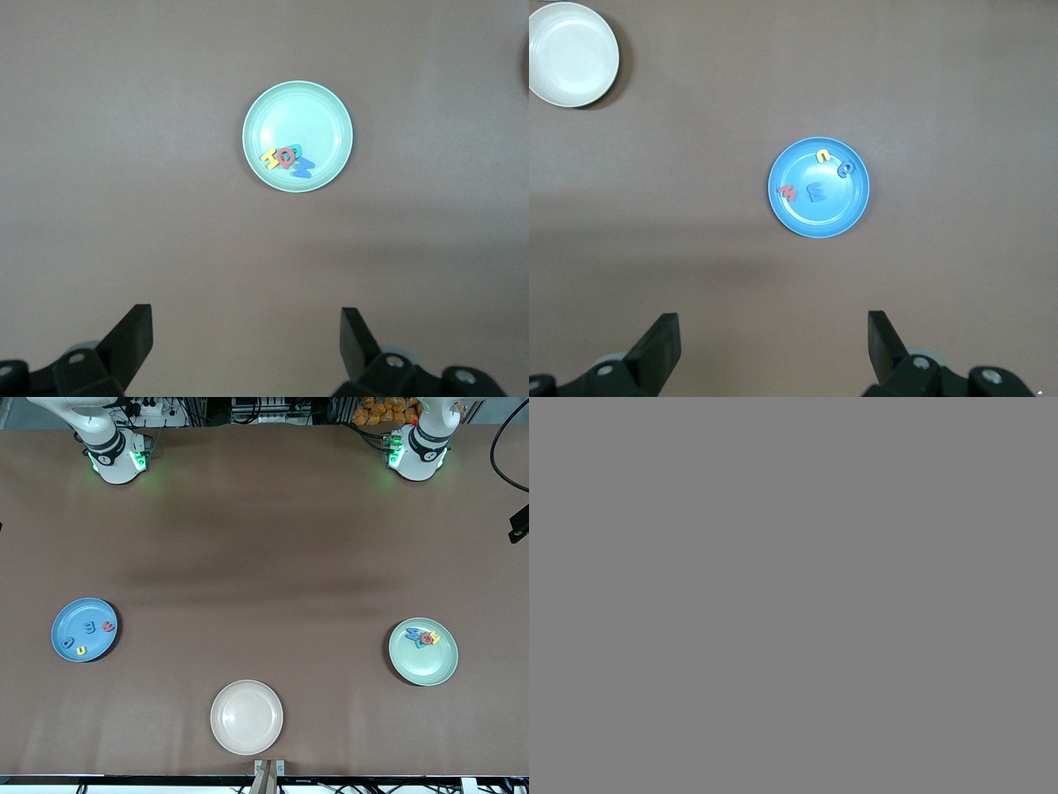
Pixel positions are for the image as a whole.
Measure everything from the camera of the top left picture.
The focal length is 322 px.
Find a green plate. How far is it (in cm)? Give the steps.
Location: (302, 112)
Edges: (298, 81), (298, 193)
Span in the image = 193 - 81 = 112 px
Physical span ≈ 20.0 cm
Depth = focal length · physical span / span in the image = 322 · 20.0 / 112 = 57.5 cm
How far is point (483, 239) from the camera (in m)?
0.62
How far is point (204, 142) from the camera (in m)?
0.61
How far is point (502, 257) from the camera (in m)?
0.62
